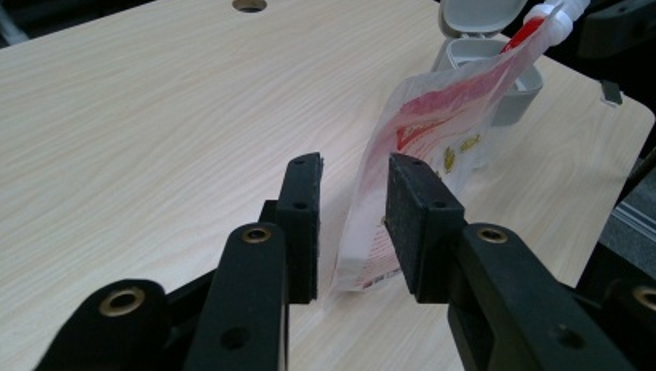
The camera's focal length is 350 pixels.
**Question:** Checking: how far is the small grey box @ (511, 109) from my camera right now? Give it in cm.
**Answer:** 27.7

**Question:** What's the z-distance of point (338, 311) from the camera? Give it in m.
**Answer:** 0.259

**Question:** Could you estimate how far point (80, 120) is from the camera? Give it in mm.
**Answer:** 342

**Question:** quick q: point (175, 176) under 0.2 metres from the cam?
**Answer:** no

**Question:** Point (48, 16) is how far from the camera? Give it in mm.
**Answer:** 1407

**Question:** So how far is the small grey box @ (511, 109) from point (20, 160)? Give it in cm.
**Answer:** 42.4

